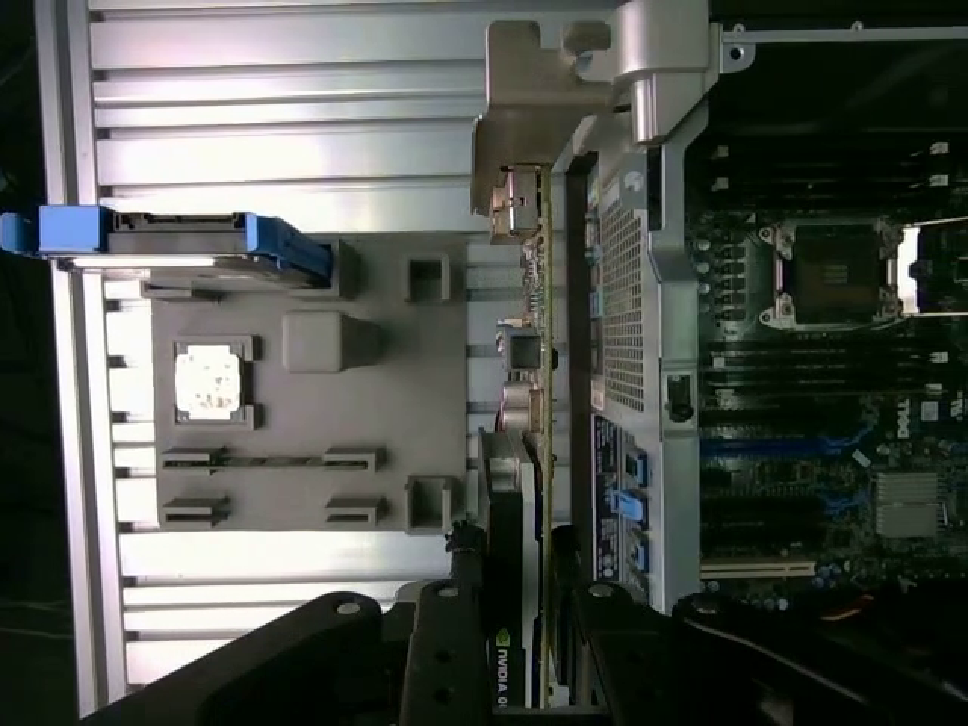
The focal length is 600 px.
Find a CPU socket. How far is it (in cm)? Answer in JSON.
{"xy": [835, 265], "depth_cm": 39.8}
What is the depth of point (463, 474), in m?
0.420
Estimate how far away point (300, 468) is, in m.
0.389
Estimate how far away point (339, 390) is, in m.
0.416
